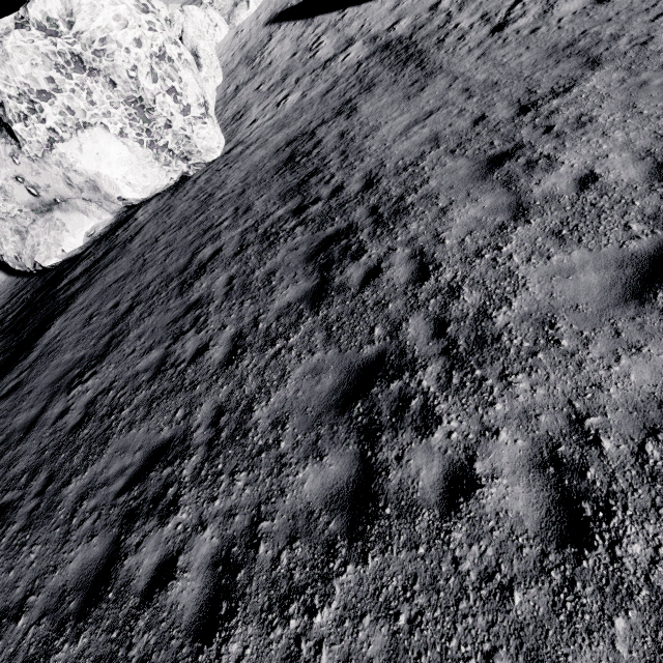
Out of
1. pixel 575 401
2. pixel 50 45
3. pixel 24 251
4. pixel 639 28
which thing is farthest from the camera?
pixel 24 251

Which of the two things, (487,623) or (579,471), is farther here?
(579,471)

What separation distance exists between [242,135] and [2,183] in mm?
10971

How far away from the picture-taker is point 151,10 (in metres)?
13.1

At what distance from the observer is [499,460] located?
374cm

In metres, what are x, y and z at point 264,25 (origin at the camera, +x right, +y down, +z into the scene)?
(-5.27, -24.15, 26.16)

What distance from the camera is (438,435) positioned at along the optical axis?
4.18m

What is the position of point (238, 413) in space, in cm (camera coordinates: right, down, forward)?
(-161, 143, 577)

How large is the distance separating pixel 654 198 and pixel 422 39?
46.7ft

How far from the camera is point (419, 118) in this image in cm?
1023

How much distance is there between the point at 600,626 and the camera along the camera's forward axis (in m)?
2.73

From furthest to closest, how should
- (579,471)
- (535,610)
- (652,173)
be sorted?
(652,173) > (579,471) > (535,610)

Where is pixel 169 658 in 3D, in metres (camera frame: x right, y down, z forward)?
(-1.87, 3.77, 3.83)

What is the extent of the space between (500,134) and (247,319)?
7.47m

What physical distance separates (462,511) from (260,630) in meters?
2.57

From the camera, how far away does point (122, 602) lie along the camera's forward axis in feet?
14.7

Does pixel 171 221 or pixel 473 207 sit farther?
pixel 171 221

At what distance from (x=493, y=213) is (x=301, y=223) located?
4907 millimetres

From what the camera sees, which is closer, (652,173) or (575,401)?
(575,401)

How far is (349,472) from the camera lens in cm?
433

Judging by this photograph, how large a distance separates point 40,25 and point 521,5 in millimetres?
17572

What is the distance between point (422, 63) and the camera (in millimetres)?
12969

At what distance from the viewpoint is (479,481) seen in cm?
370
